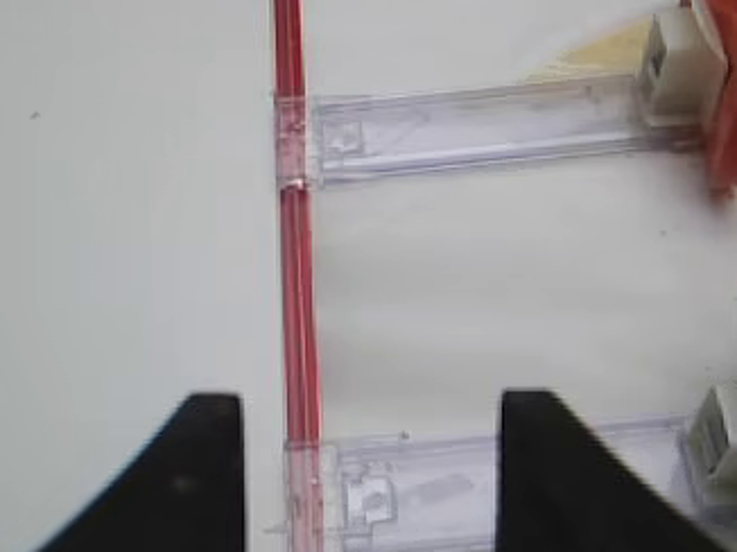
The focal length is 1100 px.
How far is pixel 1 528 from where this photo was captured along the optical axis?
34.3 centimetres

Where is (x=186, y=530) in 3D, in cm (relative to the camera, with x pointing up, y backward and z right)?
(-2.0, -9.0, -1.5)

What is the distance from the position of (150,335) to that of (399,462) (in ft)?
0.310

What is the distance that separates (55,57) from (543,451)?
14.85 inches

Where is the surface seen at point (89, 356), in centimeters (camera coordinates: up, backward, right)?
(-2.6, -36.9, -9.2)

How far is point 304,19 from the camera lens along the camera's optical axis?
43.7cm

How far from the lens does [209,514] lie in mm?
100

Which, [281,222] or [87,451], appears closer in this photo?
[87,451]

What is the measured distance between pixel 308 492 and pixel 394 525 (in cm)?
2.8

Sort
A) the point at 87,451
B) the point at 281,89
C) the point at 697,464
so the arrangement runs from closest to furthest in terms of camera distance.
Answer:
the point at 697,464 → the point at 87,451 → the point at 281,89

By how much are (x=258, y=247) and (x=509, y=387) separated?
0.328 ft

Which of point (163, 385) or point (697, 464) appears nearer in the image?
point (697, 464)

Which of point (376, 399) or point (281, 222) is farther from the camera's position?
point (281, 222)

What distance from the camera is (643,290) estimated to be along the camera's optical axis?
36.5cm

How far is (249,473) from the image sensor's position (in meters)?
0.345

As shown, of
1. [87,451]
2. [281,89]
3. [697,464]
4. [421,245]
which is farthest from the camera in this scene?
[281,89]

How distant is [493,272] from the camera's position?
0.373 m

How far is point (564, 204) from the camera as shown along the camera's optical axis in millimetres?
384

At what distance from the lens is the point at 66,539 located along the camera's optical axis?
0.087 m

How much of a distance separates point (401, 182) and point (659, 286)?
96mm

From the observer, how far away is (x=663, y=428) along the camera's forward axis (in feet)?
1.120

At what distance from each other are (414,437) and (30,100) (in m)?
0.203

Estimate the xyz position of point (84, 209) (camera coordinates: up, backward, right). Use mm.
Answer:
(24, -399, -102)
